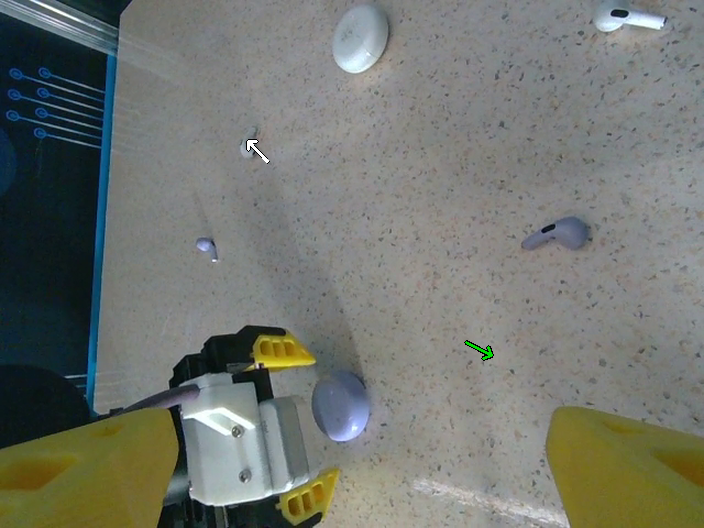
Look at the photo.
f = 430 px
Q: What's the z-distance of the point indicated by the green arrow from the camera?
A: It's about 25.0 cm away.
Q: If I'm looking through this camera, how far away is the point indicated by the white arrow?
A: It's roughly 42.9 cm from the lens.
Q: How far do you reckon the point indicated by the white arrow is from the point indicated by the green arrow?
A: ~31.3 cm
